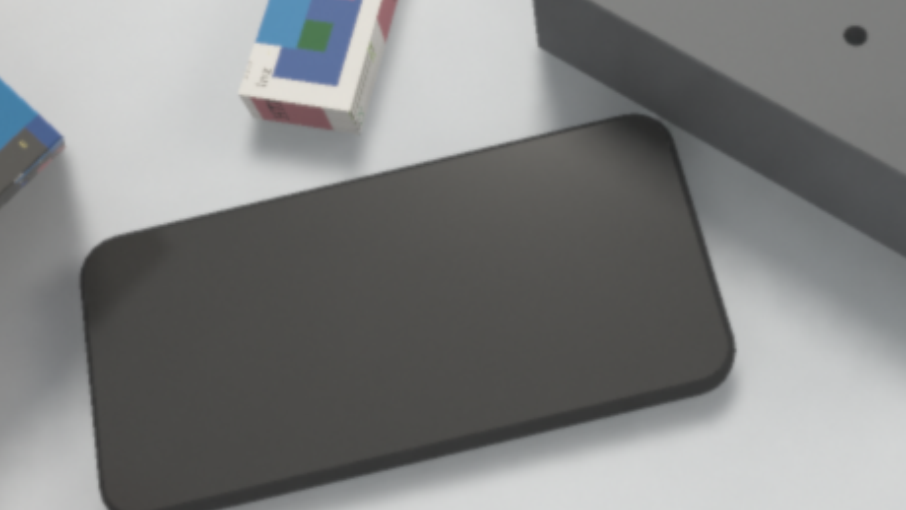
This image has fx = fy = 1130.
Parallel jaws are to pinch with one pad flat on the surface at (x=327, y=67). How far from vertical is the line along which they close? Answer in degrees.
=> 0
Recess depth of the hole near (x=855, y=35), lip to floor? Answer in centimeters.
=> 0.4
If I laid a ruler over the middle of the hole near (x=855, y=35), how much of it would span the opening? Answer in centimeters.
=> 0.5
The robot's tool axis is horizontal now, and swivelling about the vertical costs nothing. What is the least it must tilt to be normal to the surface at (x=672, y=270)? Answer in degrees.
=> 90
